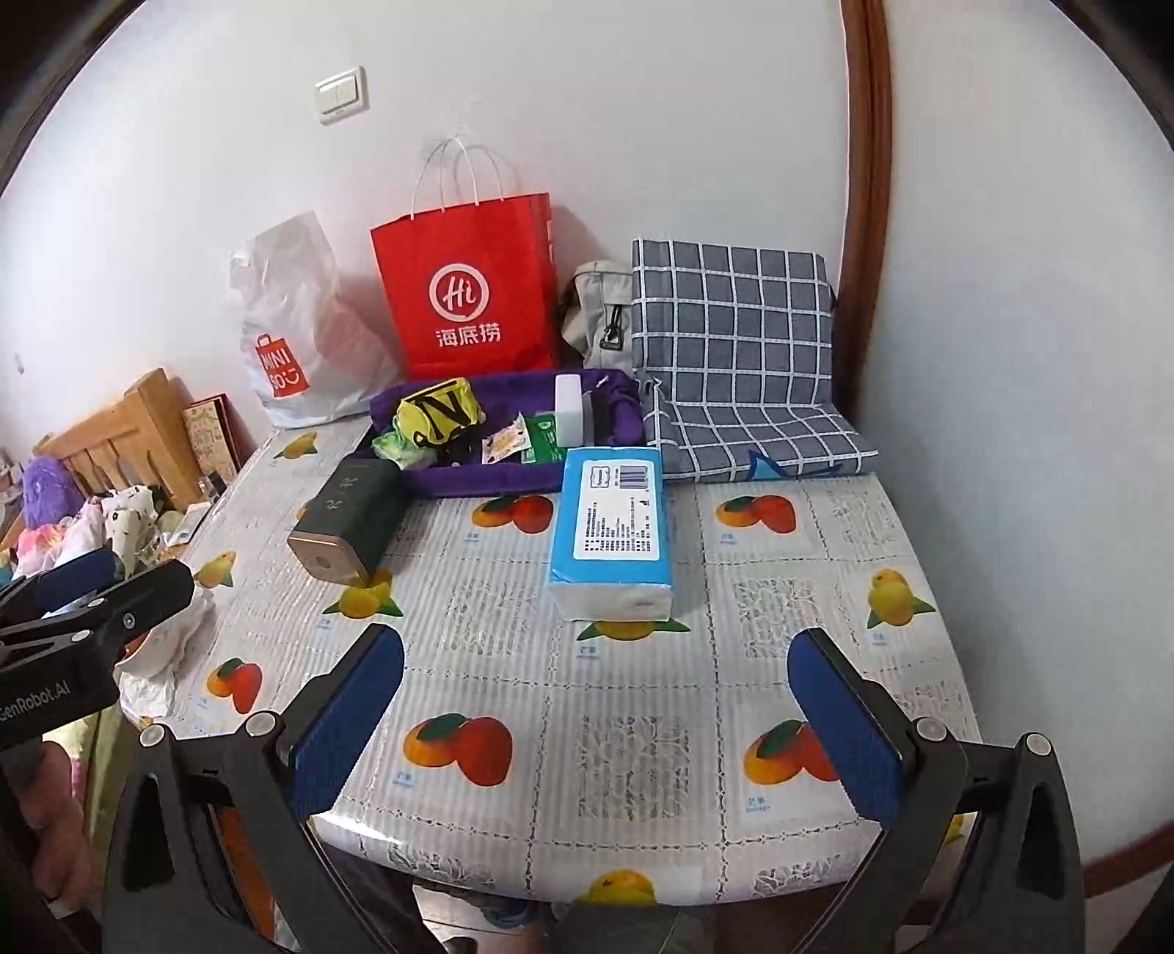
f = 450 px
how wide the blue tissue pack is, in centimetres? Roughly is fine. 9
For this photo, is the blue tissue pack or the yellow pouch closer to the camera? blue tissue pack
